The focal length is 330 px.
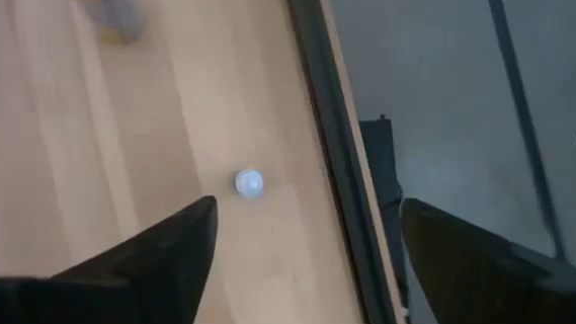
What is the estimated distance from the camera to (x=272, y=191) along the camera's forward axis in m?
0.252

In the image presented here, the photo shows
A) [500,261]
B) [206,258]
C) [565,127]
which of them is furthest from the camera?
[565,127]

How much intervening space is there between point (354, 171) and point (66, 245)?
21.0cm

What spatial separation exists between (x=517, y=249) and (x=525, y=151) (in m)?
1.575

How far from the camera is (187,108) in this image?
0.240 m

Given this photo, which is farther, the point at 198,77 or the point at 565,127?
the point at 565,127

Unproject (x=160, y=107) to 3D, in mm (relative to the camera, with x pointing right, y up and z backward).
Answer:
(-92, 39, -235)

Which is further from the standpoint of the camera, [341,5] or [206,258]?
[341,5]

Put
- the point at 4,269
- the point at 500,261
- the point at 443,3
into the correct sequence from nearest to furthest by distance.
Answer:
the point at 500,261 < the point at 4,269 < the point at 443,3

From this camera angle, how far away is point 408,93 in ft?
3.977

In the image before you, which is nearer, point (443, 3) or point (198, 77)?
point (198, 77)

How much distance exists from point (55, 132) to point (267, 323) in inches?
7.95

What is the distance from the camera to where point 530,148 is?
1356mm

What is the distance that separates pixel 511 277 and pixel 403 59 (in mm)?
1270

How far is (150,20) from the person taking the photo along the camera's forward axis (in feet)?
0.776

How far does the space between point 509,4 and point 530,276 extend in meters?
1.673

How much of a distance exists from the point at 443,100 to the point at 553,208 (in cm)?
66.9

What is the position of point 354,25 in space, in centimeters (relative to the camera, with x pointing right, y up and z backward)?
(23.4, 47.8, -116.4)

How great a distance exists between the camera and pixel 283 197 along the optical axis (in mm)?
253

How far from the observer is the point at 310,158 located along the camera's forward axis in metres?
0.261

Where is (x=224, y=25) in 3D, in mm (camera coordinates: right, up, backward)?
(-49, 104, -250)

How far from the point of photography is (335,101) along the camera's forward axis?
0.833ft

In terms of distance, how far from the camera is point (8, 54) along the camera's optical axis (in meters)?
0.213
